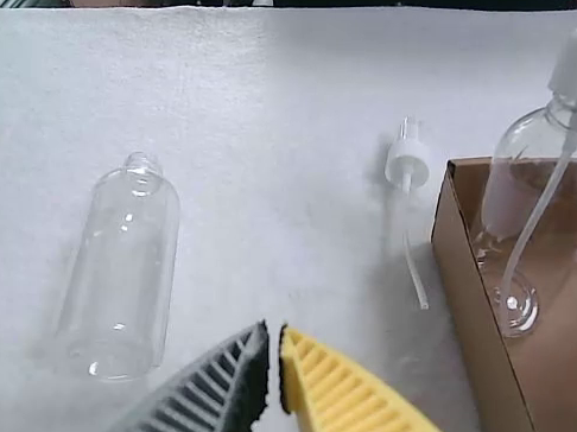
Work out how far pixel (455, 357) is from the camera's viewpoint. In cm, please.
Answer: Approx. 21.9 cm.
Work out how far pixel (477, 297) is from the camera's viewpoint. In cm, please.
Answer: Approx. 19.4 cm.
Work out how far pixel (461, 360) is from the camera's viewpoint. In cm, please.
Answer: Approx. 21.8 cm.
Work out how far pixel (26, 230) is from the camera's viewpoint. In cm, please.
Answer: Approx. 28.1 cm.
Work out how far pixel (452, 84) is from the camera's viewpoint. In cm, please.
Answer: Approx. 35.7 cm.
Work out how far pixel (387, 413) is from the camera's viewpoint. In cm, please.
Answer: Approx. 9.9 cm.
